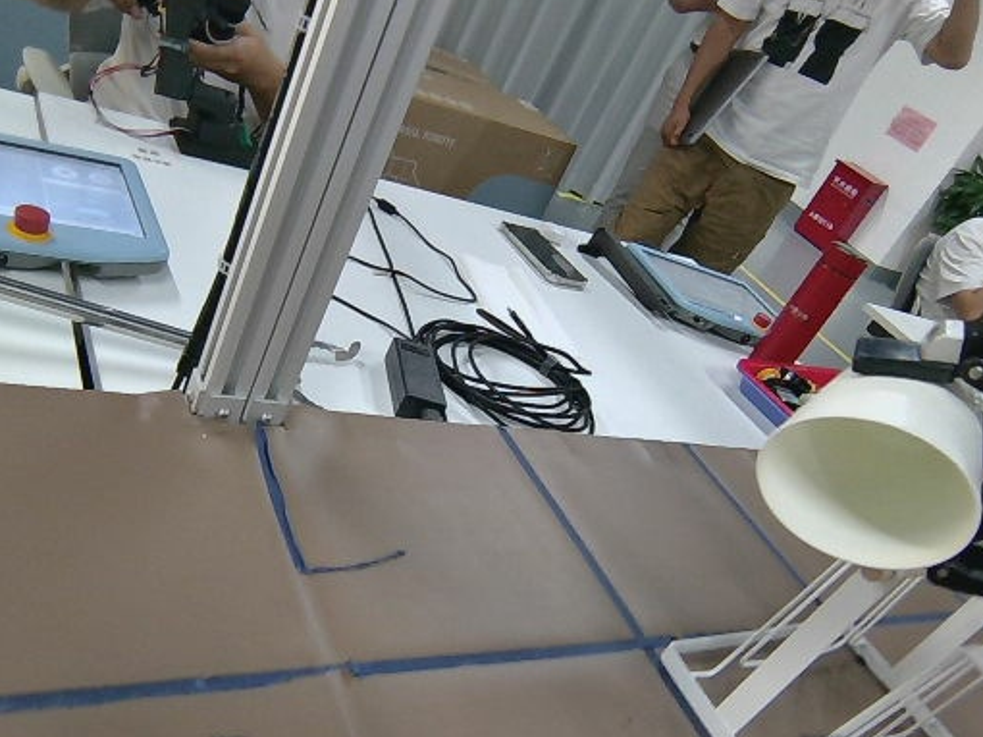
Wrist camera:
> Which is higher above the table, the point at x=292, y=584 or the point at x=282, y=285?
The point at x=282, y=285.
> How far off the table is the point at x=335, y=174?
19.9 centimetres.
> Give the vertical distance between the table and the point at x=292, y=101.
22.8 centimetres.
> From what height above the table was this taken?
38.9 centimetres.
